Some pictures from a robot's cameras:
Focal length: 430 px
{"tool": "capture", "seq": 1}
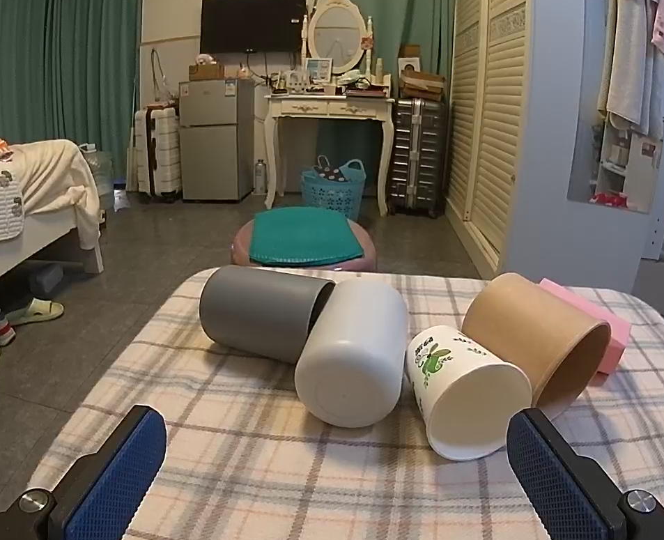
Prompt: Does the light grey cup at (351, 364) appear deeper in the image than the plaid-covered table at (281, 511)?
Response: Yes

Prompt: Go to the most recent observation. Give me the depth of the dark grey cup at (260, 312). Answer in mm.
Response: 321

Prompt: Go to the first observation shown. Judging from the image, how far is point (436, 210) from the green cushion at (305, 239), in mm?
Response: 1978

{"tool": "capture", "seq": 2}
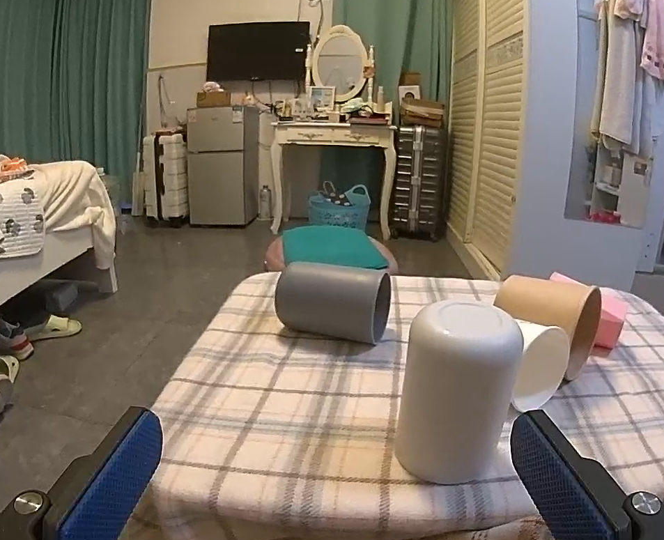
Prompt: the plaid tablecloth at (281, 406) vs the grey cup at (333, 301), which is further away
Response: grey cup

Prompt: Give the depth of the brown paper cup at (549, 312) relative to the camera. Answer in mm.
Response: 331

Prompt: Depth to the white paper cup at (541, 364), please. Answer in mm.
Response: 305

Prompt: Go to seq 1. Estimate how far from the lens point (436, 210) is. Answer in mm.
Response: 2579

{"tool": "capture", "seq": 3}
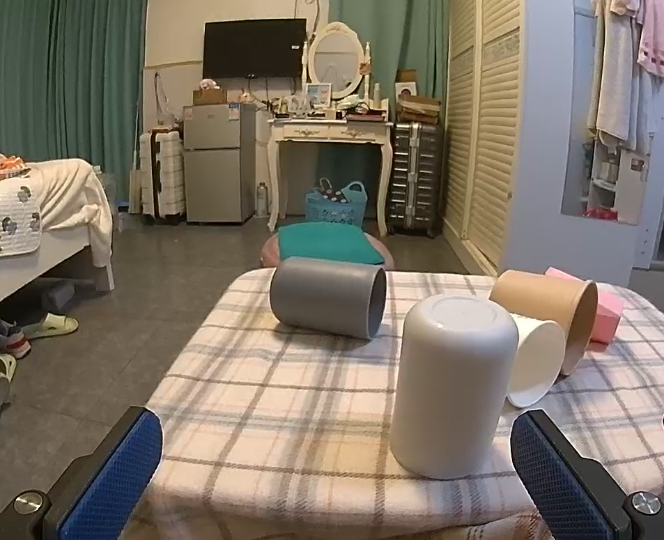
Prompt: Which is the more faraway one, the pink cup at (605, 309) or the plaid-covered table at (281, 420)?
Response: pink cup

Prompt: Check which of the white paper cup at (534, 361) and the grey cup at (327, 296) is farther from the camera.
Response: grey cup

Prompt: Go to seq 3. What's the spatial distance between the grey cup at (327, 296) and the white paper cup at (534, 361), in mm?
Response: 190

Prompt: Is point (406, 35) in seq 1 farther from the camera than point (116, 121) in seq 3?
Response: No

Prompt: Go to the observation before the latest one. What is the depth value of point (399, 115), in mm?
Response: 2648

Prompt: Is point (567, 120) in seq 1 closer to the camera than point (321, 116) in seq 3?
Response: Yes

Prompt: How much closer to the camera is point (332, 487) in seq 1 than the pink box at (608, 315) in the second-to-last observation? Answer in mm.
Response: 146

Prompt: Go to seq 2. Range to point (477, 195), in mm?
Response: 2091

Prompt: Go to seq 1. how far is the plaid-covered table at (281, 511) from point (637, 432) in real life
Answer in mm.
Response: 270

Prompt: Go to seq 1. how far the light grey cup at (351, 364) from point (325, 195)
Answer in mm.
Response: 1857

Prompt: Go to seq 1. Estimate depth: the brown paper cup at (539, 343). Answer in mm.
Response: 252

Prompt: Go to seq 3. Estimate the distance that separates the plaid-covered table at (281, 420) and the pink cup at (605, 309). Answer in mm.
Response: 338

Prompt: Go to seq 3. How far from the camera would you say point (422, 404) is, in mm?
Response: 233

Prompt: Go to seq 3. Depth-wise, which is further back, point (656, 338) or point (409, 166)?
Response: point (409, 166)

